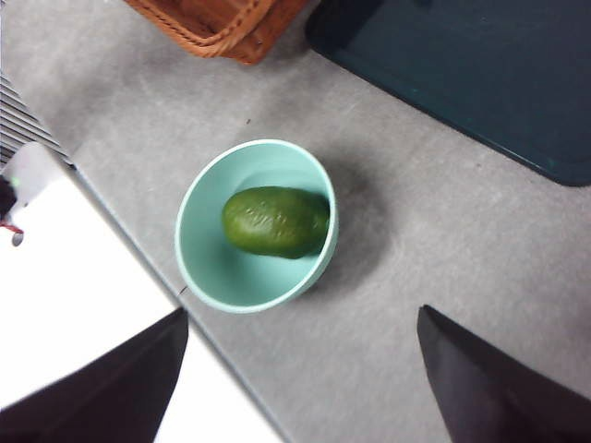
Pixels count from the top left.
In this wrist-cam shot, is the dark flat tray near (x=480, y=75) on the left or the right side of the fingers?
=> right
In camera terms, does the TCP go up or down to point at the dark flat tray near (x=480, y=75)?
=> up
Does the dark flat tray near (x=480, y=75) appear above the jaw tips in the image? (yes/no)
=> yes
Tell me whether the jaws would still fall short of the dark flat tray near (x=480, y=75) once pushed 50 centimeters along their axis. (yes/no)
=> no
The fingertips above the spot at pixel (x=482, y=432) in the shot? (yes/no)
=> yes
